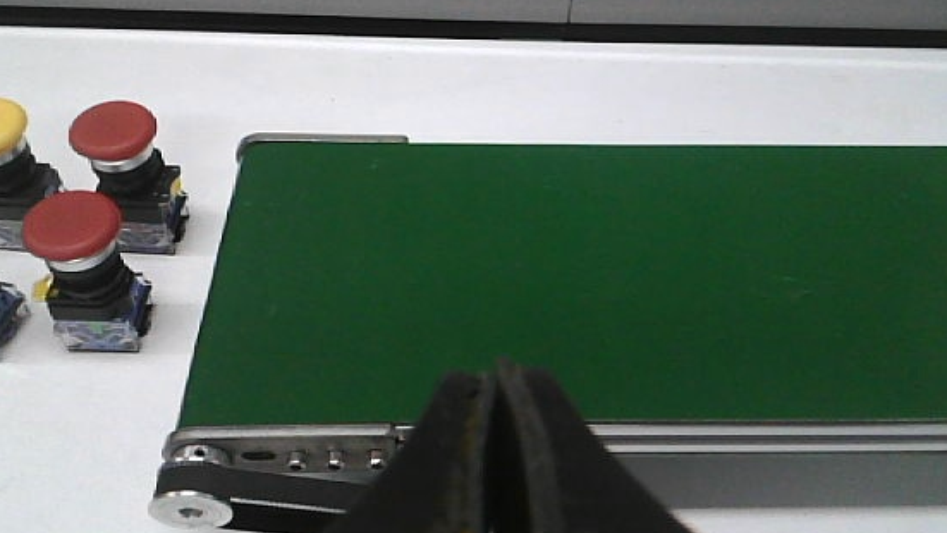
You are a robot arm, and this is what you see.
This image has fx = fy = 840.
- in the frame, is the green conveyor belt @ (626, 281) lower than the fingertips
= no
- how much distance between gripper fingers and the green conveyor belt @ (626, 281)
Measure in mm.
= 246
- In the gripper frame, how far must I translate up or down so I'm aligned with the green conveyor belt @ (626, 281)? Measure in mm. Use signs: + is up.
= -71
